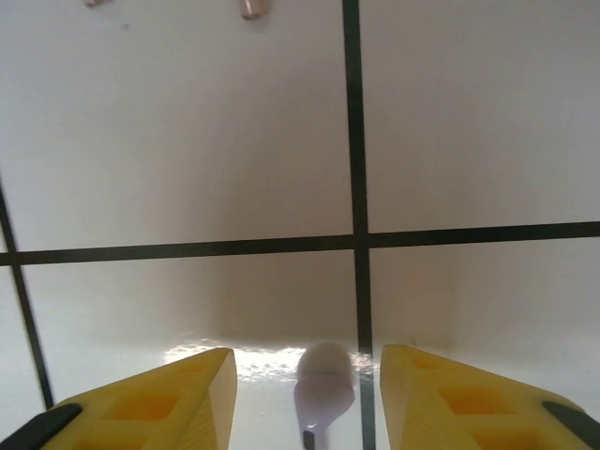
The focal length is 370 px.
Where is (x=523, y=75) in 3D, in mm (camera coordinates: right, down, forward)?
(52, -36, 85)

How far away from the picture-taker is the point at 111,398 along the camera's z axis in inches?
2.59

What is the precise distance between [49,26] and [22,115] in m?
0.024

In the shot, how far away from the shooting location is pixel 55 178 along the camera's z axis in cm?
10.0

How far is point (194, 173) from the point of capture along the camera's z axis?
0.315ft

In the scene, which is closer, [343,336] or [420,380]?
[420,380]

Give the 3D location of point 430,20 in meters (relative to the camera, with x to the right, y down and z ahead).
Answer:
(0.030, -0.048, 0.084)

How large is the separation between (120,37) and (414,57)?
0.072 metres

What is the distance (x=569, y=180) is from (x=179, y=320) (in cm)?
10.8

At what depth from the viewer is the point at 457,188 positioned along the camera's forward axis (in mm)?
92

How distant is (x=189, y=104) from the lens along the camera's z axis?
9.2cm

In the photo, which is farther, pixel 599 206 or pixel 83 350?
pixel 83 350

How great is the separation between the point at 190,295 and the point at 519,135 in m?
0.094

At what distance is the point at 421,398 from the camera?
0.065 metres

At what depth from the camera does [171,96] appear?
0.092m

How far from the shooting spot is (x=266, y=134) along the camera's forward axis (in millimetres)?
92
